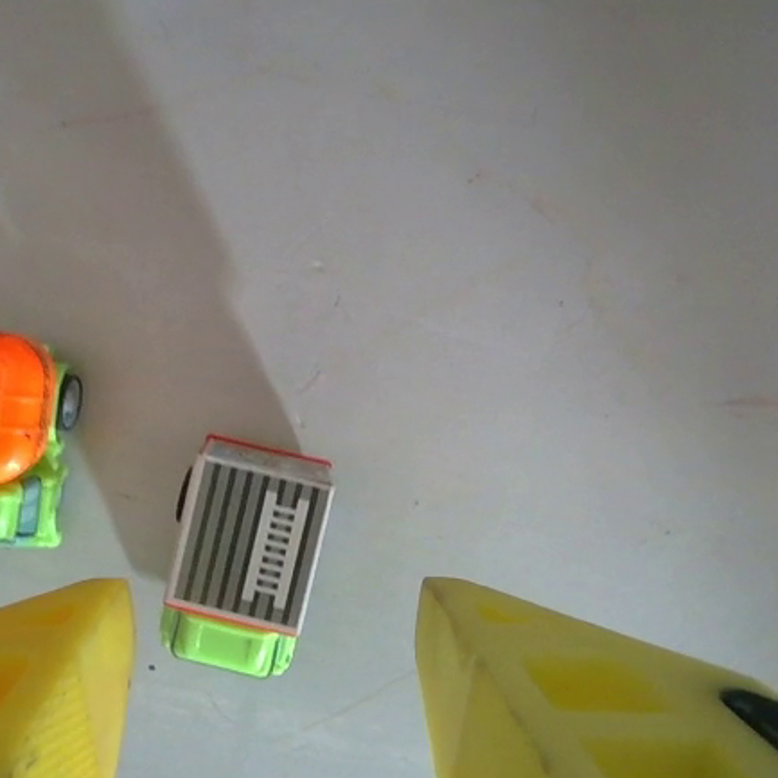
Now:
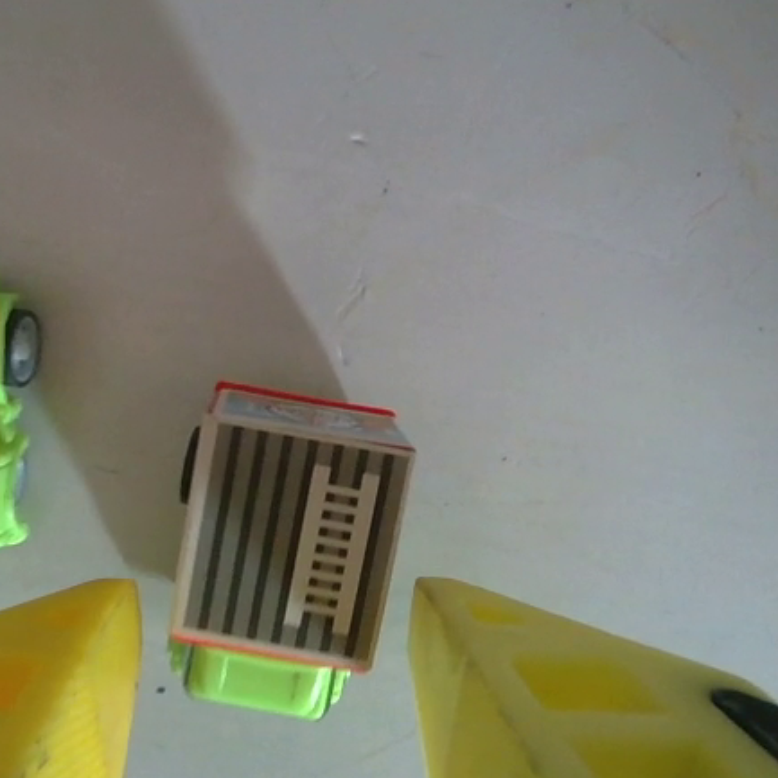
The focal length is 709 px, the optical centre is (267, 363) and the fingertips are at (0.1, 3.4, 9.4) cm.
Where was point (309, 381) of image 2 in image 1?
[274, 438]
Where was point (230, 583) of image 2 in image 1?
[206, 570]
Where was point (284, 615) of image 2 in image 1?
[242, 593]
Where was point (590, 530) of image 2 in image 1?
[477, 559]
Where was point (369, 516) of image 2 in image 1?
[301, 528]
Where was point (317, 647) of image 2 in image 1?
[262, 617]
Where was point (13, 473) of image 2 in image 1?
[56, 493]
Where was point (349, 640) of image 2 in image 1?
[285, 612]
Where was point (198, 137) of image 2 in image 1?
[203, 258]
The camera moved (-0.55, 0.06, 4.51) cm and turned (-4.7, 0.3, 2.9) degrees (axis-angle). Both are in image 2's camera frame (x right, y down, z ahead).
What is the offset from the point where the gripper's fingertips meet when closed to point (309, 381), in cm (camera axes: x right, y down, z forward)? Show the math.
In image 1: (274, 438)
Lens distortion: small
Corrected for the turn = (274, 438) rotated by (4.7, -0.3, -2.9) degrees = (273, 379)
Shift in x = 273 - 309 = -36 px
Pixels from centre = 273 - 267 = 6 px
Depth = (focal length * move right - pixels from centre * move ahead) / shift = (709 * (-0.55) - 6 * 4.51) / (-36) = (-389.95 - 27.06) / (-36) = -417.01 / (-36) = 11.6 cm
Right of the camera = (x - centre x) * depth / focal length = (309 - 267) * 11.6 / 709 = 0.7 cm
Down from the camera = (y - centre y) * depth / focal length = (381 - 363) * 11.6 / 709 = 0.3 cm
Offset = (right, down, depth) - fingertips = (0.7, 0.3, 11.6) - (0.1, 3.4, 9.4) = (0.6, -3.1, 2.2) cm
Between the fingers? no
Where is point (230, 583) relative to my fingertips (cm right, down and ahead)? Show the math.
In image 1: (206, 570)
Lens distortion: small
Corrected for the turn = (206, 570) rotated by (4.7, -0.3, -2.9) degrees = (212, 511)
Shift in y = 511 - 583 = -72 px
Pixels from centre = 511 - 363 = 148 px
Depth = (focal length * move down - pixels from centre * move ahead) / shift = (709 * 0.06 - 148 * 4.51) / (-72) = (42.54 - 667.48) / (-72) = -624.94 / (-72) = 8.7 cm
Right of the camera = (x - centre x) * depth / focal length = (230 - 267) * 8.7 / 709 = -0.5 cm
Down from the camera = (y - centre y) * depth / focal length = (583 - 363) * 8.7 / 709 = 2.7 cm
Offset = (right, down, depth) - fingertips = (-0.5, 2.7, 8.7) - (0.1, 3.4, 9.4) = (-0.6, -0.7, -0.7) cm
Between the fingers? yes
